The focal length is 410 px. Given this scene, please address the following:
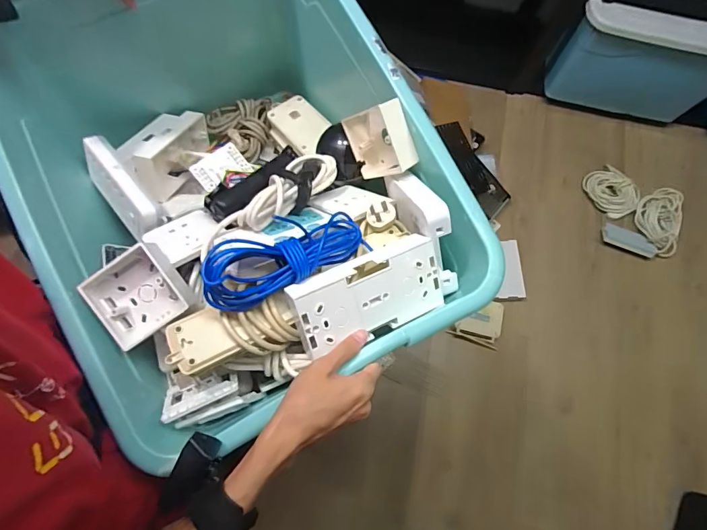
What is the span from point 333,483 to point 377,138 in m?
1.36

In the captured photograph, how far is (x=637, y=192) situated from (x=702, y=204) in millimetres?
285

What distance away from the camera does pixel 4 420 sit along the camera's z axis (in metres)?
0.22

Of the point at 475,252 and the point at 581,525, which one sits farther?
the point at 581,525

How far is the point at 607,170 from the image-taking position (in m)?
1.66

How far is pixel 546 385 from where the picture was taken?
53.88 inches

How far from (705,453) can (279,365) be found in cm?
161.0

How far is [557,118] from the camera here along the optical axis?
173.9 centimetres

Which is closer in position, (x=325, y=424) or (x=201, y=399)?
(x=325, y=424)

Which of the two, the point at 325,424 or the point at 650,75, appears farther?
the point at 650,75

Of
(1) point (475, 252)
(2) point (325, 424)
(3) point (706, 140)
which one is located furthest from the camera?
(3) point (706, 140)

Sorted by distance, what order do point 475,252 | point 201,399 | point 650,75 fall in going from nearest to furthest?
point 201,399
point 475,252
point 650,75

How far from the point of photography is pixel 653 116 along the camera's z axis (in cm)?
168.9

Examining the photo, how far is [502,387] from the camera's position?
1.38 metres

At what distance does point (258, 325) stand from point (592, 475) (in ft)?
4.52

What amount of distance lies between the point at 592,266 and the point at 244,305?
1.53m

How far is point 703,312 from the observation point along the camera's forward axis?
4.982ft

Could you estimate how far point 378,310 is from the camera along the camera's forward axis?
0.45 meters

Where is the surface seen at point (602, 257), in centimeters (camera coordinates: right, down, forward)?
(96.1, -2.7, 156.4)

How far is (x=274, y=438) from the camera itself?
0.37m

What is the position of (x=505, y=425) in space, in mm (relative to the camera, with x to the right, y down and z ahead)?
(516, 545, 1376)

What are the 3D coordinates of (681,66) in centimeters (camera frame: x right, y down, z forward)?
(114.4, -69.5, 141.4)

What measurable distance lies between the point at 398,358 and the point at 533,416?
1.584 ft
